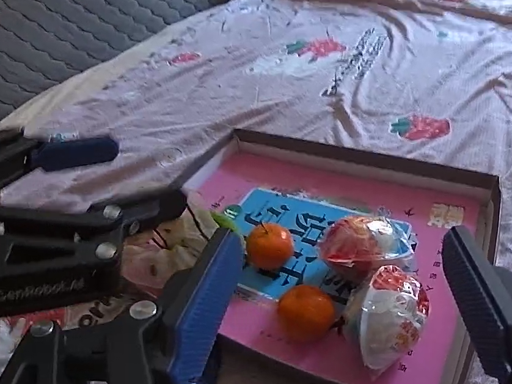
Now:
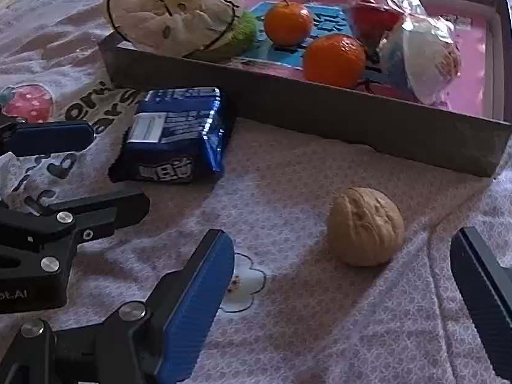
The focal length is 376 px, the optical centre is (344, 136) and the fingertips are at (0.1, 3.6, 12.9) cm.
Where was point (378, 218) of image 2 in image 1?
out of view
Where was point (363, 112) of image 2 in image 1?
out of view
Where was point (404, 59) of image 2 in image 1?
[361, 340]
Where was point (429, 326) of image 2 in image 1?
out of view
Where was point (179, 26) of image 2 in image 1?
[164, 263]
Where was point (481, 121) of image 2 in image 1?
out of view
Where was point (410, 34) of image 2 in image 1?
[369, 315]
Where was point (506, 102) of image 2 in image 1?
[463, 372]
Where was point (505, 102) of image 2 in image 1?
[462, 372]
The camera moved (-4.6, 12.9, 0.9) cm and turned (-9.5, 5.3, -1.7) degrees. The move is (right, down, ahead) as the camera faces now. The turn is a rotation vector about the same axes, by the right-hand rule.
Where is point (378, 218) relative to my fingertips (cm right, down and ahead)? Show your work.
Same point in image 1: out of view, so can't triangulate
Estimated depth ~ 15.0 cm
Right of the camera = (x - centre x) * depth / focal length = (378 - 344) * 15.0 / 376 = 1.4 cm
Down from the camera = (y - centre y) * depth / focal length = (218 - 136) * 15.0 / 376 = 3.3 cm
From the fingertips = (right, down, depth) - fingertips = (1.4, 3.3, 15.0) - (0.1, 3.6, 12.9) = (1.3, -0.3, 2.1) cm
If I closed now, would that point be between the fingertips? no
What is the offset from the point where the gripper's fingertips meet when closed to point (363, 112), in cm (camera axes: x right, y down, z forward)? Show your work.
Same point in image 1: out of view, so can't triangulate
Estimated depth ~ 20.1 cm
Right of the camera = (x - centre x) * depth / focal length = (363 - 344) * 20.1 / 376 = 1.0 cm
Down from the camera = (y - centre y) * depth / focal length = (112 - 136) * 20.1 / 376 = -1.3 cm
From the fingertips = (right, down, depth) - fingertips = (1.0, -1.3, 20.1) - (0.1, 3.6, 12.9) = (0.9, -4.9, 7.2) cm
If I closed now, would that point be between the fingertips? no
